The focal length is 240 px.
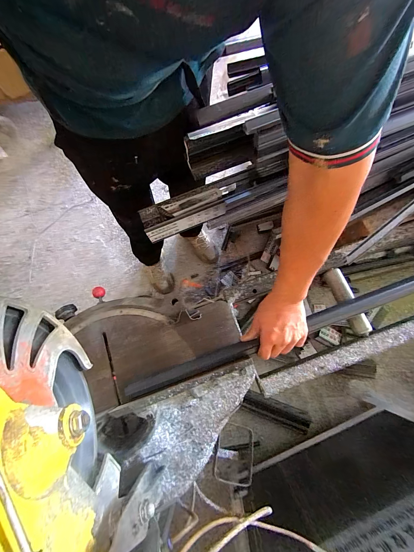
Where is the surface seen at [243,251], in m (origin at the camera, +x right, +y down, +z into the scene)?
(0.194, -0.128, 1.254)

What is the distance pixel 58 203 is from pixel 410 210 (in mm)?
1611

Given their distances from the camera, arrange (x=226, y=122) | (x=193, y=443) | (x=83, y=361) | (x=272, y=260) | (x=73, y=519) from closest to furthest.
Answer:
(x=73, y=519) < (x=83, y=361) < (x=193, y=443) < (x=226, y=122) < (x=272, y=260)

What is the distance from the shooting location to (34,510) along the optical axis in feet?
0.69

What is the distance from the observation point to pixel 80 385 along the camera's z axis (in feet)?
1.24

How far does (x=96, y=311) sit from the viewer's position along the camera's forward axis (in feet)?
1.81

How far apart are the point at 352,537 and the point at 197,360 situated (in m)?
0.51

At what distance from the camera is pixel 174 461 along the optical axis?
0.45m

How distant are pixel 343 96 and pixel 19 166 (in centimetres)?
189.4

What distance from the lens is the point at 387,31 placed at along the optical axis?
0.17m

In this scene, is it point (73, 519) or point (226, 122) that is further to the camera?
point (226, 122)

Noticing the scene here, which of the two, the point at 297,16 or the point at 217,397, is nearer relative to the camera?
the point at 297,16

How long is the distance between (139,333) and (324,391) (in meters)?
0.93

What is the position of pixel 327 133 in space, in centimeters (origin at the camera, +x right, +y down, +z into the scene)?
(10.9, -12.9, 21.6)

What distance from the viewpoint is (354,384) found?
111.6 centimetres

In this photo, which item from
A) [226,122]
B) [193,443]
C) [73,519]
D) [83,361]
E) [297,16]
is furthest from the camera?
[226,122]

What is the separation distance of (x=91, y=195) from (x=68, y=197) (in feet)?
0.45

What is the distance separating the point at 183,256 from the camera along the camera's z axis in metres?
1.28

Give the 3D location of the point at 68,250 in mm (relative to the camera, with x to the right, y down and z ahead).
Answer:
(-763, -140, 1313)

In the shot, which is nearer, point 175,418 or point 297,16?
point 297,16

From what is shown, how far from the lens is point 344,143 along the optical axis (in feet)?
0.72

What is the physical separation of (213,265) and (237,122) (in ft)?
2.56

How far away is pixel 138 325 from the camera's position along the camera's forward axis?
1.754ft
